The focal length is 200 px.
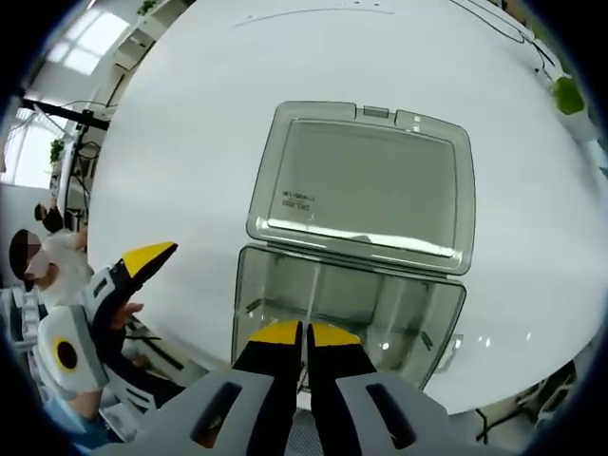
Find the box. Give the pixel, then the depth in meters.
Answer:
(257, 286), 0.164 meters

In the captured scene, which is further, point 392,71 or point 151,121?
point 151,121

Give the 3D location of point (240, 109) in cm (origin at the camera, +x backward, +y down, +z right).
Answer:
(-19.0, -14.0, -7.3)

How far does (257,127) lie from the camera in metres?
0.18

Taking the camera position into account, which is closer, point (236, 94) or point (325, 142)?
point (325, 142)

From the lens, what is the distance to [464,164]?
0.11m

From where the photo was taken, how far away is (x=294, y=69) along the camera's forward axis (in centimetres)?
17.5

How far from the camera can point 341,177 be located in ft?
0.46

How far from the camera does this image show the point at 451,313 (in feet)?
0.34

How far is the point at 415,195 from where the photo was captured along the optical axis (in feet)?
0.41

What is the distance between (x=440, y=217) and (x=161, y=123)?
38.7 cm

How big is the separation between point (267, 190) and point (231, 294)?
0.11m

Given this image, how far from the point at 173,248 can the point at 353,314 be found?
0.16m

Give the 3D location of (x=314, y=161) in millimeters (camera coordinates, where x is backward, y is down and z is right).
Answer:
(-144, -53, 8)

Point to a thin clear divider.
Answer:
(311,302)

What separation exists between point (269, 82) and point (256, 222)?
6.77 inches

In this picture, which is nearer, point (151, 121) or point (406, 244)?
point (406, 244)

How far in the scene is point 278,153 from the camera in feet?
0.48

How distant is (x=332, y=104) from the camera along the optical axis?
0.14 metres
